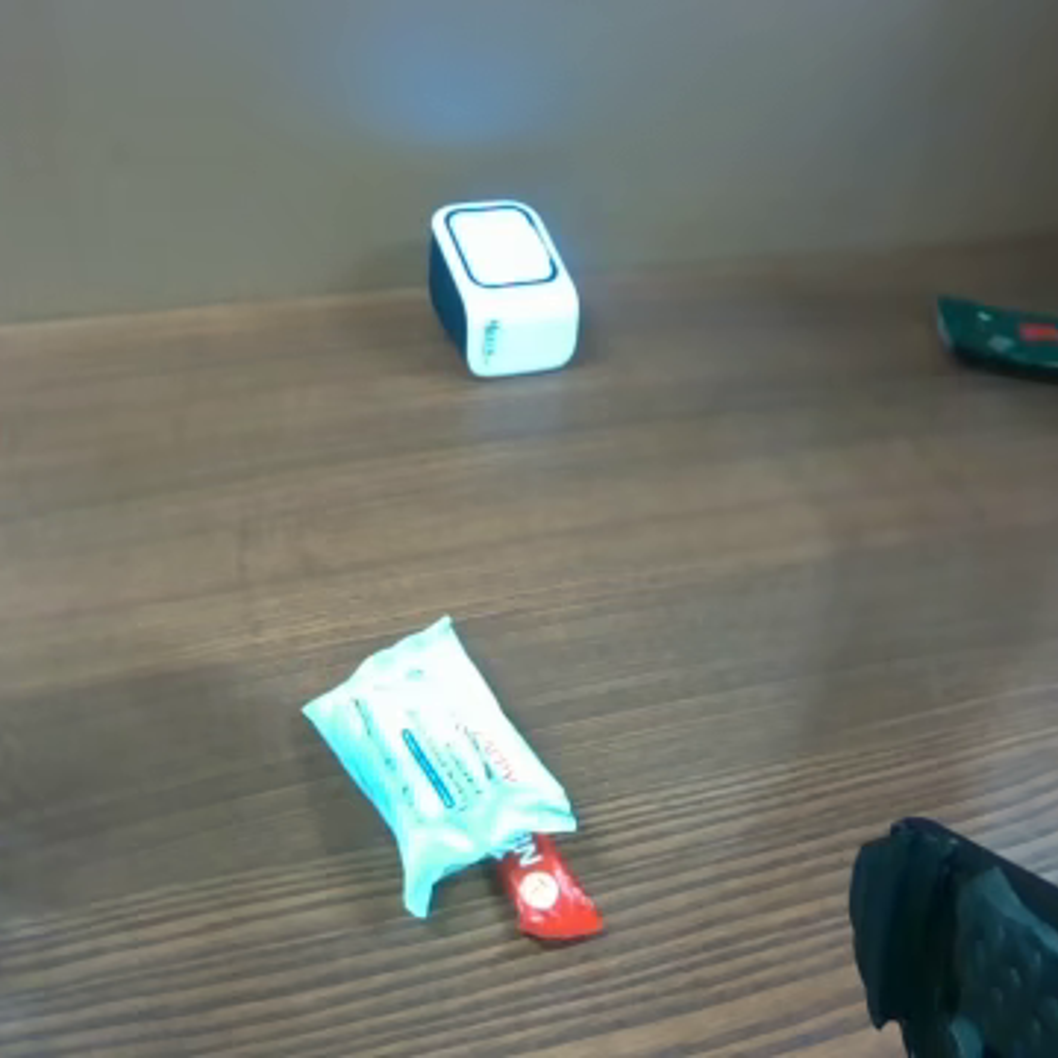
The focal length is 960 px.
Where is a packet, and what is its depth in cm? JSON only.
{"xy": [442, 765], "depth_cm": 40.6}
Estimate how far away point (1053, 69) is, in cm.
85.0
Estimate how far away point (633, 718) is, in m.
0.476
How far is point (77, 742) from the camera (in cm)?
44.7
